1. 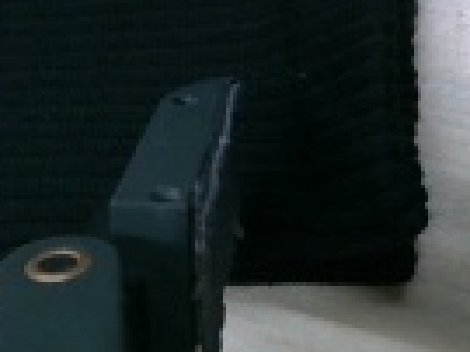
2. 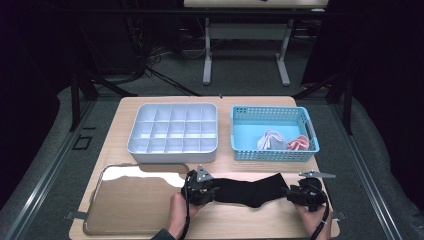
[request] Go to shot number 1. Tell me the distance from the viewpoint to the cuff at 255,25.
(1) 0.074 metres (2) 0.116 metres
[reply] 2
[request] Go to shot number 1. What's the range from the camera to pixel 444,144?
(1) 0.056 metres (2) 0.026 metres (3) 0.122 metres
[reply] 3
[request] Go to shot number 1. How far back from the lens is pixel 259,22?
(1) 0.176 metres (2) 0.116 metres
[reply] 2
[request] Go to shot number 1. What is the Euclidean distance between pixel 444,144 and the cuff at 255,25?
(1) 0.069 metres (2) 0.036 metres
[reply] 2
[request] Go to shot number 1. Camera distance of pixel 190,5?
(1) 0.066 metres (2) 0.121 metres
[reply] 2
